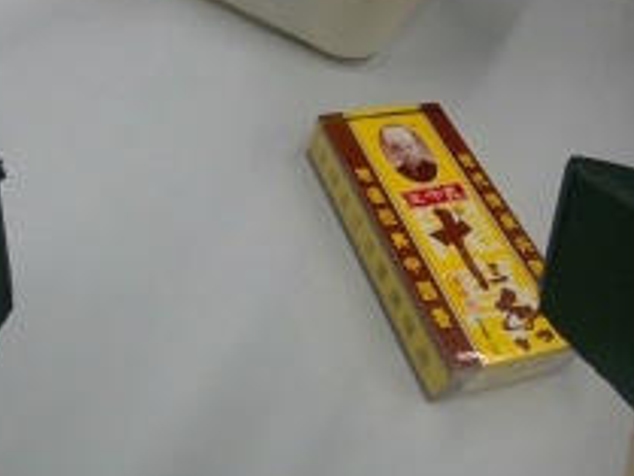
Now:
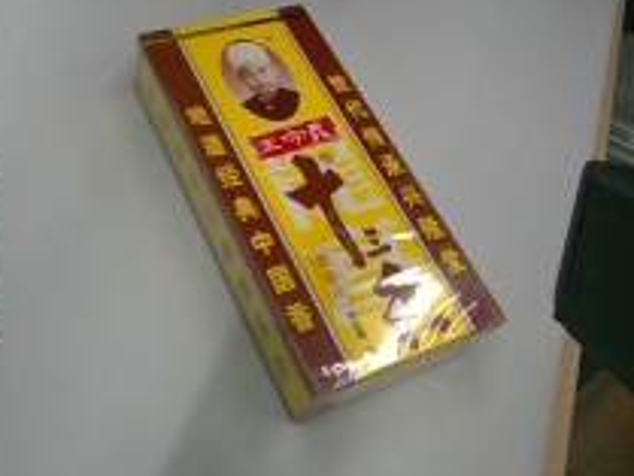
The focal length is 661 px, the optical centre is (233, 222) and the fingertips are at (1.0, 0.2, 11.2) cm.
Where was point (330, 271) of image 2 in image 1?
[462, 289]
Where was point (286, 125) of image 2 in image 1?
[428, 187]
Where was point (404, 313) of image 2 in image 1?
[519, 325]
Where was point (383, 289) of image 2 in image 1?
[502, 306]
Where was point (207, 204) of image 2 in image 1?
[368, 238]
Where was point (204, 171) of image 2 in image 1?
[368, 213]
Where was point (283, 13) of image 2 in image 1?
[423, 107]
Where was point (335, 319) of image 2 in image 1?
[467, 322]
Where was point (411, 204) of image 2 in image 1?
[523, 250]
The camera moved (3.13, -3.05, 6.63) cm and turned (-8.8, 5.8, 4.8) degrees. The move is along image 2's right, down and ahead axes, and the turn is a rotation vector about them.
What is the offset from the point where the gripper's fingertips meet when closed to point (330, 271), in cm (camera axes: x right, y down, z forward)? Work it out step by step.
Same point in image 1: (462, 289)
Lens distortion: small
With the camera's turn undone = (462, 289) rotated by (8.8, -5.8, -4.8) degrees = (389, 171)
Disparity in y = 171 - 271 = -100 px
Pixels from centre = 171 - 222 = -51 px
Depth = (focal length * move down - pixels from centre * move ahead) / disparity = (661 * (-3.05) - (-51) * 6.63) / (-100) = (-2016.05 - (-338.13)) / (-100) = -1677.92 / (-100) = 16.8 cm
Right of the camera = (x - centre x) * depth / focal length = (330 - 233) * 16.8 / 661 = 2.5 cm
Down from the camera = (y - centre y) * depth / focal length = (271 - 222) * 16.8 / 661 = 1.2 cm
Offset = (right, down, depth) - fingertips = (2.5, 1.2, 16.8) - (1.0, 0.2, 11.2) = (1.5, 1.0, 5.6) cm
Would closing now pinch that exact spot? no
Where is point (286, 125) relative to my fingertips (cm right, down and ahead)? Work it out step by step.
Same point in image 1: (428, 187)
Lens distortion: small
With the camera's turn undone = (428, 187) rotated by (8.8, -5.8, -4.8) degrees = (353, 72)
Disparity in x = 353 - 286 = 67 px
Pixels from centre = 353 - 233 = 120 px
Depth = (focal length * move right - pixels from centre * move ahead) / disparity = (661 * 3.13 - 120 * 6.63) / 67 = (2068.93 - 795.6) / 67 = 1273.33 / 67 = 19.0 cm
Right of the camera = (x - centre x) * depth / focal length = (286 - 233) * 19.0 / 661 = 1.5 cm
Down from the camera = (y - centre y) * depth / focal length = (125 - 222) * 19.0 / 661 = -2.8 cm
Offset = (right, down, depth) - fingertips = (1.5, -2.8, 19.0) - (1.0, 0.2, 11.2) = (0.5, -3.0, 7.8) cm
Would closing now pinch that exact spot? no
